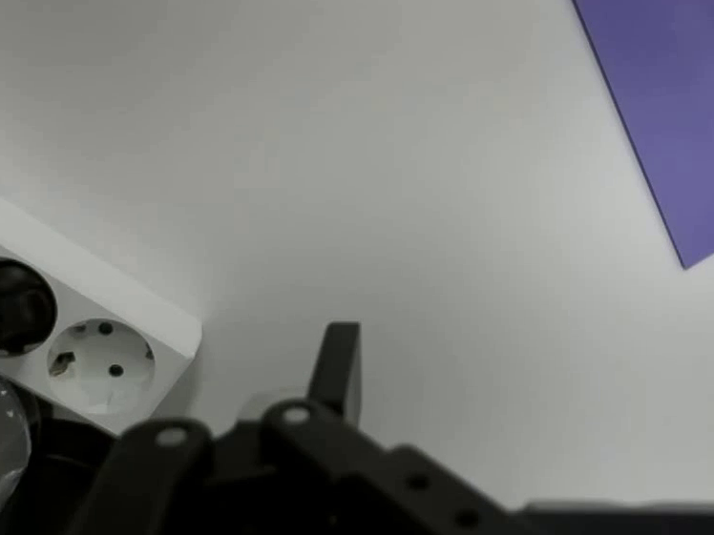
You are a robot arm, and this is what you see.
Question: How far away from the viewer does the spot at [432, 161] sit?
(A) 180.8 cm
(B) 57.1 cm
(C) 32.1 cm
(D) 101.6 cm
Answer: C

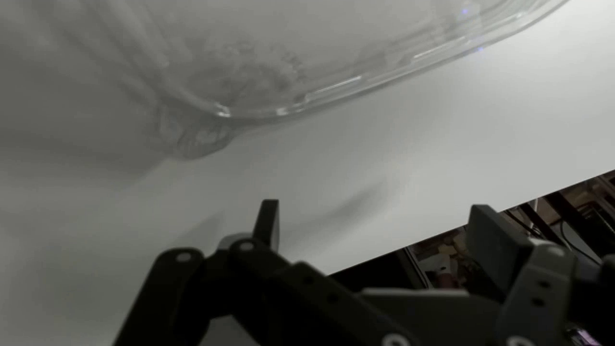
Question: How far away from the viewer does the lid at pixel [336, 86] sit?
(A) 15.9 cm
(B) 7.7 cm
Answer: A

